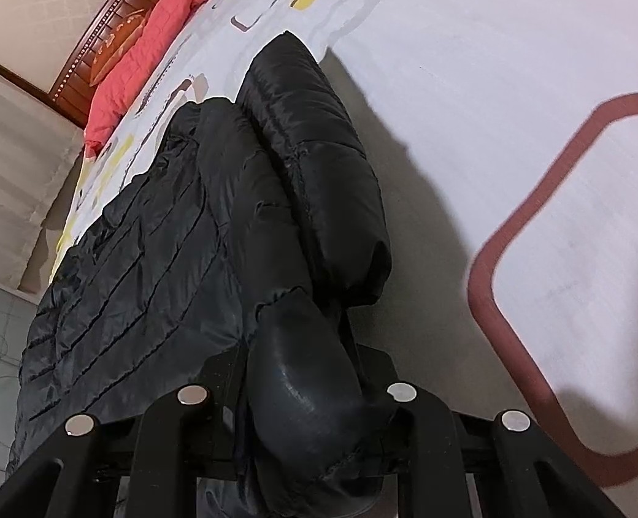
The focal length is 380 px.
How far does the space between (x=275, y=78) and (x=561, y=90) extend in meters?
0.148

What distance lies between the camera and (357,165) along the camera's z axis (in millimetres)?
142

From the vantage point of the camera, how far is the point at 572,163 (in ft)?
0.358

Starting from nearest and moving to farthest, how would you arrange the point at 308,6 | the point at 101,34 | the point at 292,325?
the point at 292,325
the point at 308,6
the point at 101,34

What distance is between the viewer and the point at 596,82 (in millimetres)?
107

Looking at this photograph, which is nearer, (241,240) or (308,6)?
(241,240)

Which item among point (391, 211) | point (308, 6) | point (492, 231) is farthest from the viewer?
point (308, 6)

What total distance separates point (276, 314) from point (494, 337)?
0.224 ft

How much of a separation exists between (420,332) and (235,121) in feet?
0.500

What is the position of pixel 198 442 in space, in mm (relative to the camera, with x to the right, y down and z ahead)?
(-24, 38, 69)

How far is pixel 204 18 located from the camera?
85.3 cm

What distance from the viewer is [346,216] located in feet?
0.410

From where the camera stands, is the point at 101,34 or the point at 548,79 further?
the point at 101,34

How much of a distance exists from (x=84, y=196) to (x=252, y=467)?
1.220m

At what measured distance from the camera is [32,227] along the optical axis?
1.804 m

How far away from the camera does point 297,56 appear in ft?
0.683

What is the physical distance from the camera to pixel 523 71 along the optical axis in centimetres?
13.3

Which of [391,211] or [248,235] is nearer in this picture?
[248,235]

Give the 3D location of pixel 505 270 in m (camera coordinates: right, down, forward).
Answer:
(0.062, 0.004, 0.116)

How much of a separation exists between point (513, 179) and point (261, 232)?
0.308 feet

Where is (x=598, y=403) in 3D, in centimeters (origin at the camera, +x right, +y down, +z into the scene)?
(8.0, 4.2, 8.0)

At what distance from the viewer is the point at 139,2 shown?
1.331m

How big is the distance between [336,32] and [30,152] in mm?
2057
